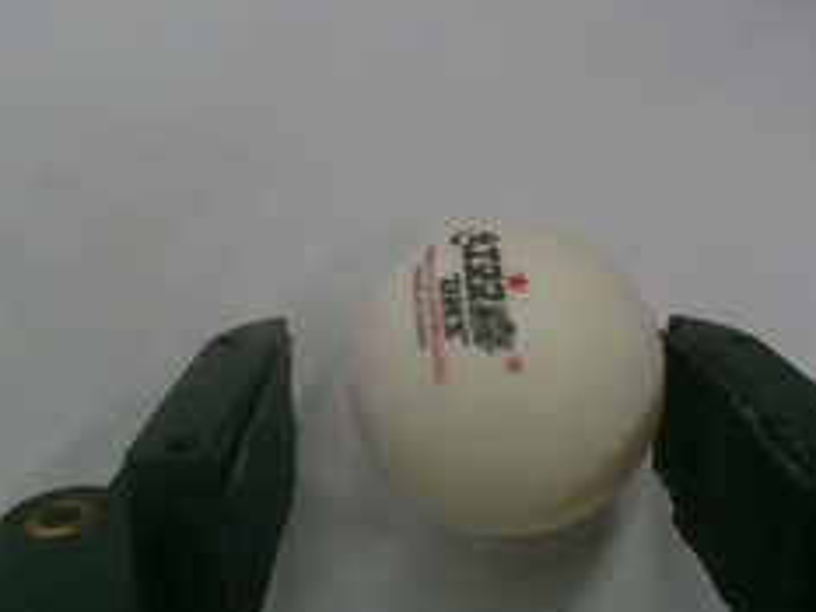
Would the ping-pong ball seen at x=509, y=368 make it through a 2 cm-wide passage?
Nope.
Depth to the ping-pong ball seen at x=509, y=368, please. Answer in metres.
Approximately 0.08 m.
